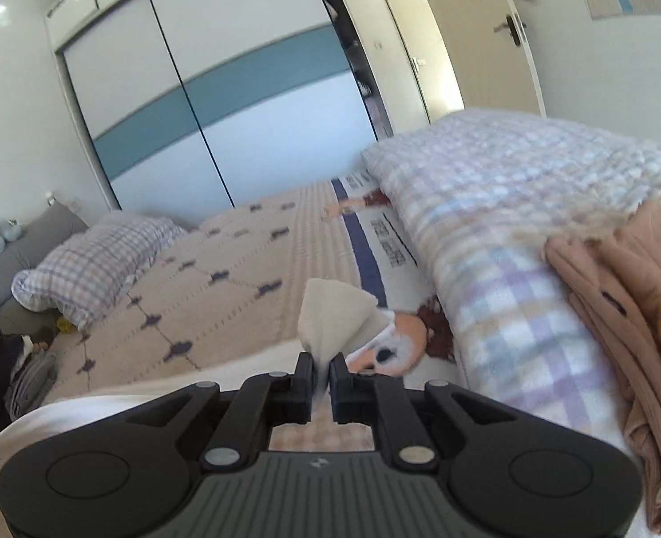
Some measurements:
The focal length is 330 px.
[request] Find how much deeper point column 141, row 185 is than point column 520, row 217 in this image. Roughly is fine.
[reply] 1.4 meters
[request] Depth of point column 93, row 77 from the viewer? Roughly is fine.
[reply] 1.4 meters
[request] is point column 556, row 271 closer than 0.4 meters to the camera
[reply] yes
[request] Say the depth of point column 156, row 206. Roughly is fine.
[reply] 1.8 meters
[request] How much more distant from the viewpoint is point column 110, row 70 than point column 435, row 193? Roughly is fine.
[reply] 0.9 meters
